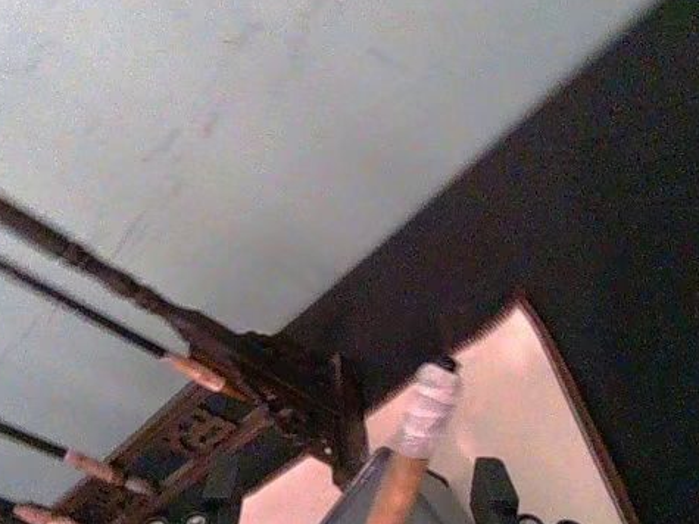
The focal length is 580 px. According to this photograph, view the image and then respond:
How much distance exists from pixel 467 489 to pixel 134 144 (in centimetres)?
32.0

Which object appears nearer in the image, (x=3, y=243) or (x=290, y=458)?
(x=290, y=458)

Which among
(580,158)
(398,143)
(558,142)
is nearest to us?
(580,158)

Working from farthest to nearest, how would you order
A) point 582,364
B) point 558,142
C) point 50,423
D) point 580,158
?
point 50,423 > point 558,142 > point 580,158 > point 582,364

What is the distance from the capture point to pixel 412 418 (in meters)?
0.194

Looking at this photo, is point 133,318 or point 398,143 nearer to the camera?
point 398,143

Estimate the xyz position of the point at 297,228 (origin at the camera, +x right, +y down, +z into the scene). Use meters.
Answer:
(-0.042, -0.026, 0.472)

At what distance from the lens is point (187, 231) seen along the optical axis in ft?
1.523

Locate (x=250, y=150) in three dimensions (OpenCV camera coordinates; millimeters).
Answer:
(-72, -81, 428)

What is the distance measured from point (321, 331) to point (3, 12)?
30.9 cm

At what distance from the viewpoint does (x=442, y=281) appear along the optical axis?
15.37 inches

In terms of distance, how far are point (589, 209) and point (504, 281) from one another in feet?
0.202

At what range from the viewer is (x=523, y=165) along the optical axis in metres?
0.394

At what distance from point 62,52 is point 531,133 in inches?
12.43

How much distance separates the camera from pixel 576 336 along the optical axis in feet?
0.942

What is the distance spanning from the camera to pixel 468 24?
0.387 meters

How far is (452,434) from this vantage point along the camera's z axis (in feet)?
1.012

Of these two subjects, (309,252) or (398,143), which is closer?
(398,143)

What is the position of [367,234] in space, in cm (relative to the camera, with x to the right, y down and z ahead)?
(1.4, -2.2, 47.9)

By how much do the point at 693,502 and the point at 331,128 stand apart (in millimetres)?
314

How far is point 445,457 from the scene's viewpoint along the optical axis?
0.998 ft

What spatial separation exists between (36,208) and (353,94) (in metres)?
0.257

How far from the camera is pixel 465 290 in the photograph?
1.210 feet
